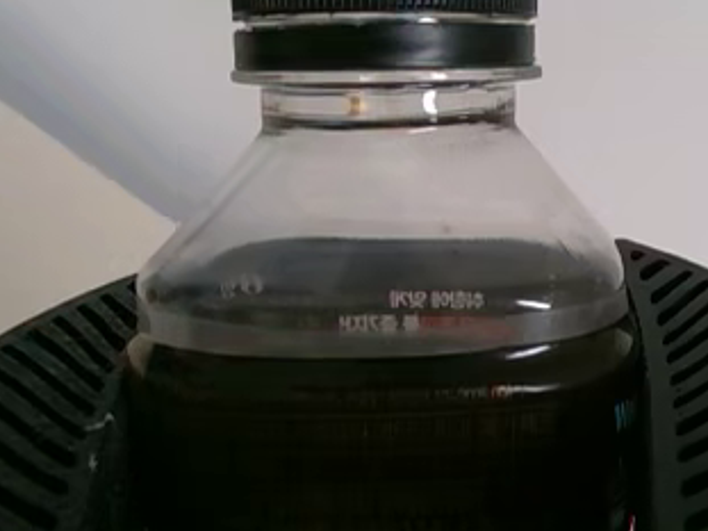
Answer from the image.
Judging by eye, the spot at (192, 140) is 74.6 centimetres from the camera.
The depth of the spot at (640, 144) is 69.1 centimetres.
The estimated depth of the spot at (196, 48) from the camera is 67.3 centimetres.
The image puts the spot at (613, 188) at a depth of 72.2 centimetres.
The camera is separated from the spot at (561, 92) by 67.2 centimetres.
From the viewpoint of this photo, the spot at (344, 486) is 8.9 centimetres away.
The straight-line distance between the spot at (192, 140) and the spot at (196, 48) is 9.4 centimetres.
